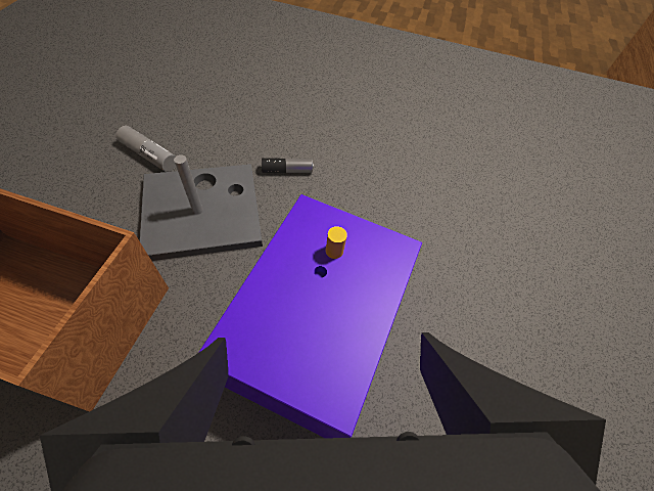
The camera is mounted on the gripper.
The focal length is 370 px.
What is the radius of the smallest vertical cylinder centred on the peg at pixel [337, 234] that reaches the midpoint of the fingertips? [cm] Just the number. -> 10
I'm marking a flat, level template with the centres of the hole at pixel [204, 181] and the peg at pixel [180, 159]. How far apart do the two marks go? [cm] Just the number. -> 3
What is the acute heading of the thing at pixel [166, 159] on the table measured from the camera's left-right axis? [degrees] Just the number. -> 35
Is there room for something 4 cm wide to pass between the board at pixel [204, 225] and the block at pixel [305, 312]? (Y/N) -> N
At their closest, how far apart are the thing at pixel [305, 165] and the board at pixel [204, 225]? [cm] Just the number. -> 1
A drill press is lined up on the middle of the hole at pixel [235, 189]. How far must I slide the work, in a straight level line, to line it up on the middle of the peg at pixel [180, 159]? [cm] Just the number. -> 4
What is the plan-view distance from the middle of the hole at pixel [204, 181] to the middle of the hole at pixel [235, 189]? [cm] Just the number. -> 3
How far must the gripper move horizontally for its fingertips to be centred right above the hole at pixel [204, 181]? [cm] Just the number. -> 22
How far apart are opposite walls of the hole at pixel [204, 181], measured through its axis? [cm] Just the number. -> 2
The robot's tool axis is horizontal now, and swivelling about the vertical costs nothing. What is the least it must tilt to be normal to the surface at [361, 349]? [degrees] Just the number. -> 90
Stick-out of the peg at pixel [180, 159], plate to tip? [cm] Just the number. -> 6
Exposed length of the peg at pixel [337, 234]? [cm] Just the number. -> 2
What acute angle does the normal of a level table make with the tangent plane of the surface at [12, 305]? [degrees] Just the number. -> 90
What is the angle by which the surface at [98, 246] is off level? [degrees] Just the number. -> 90
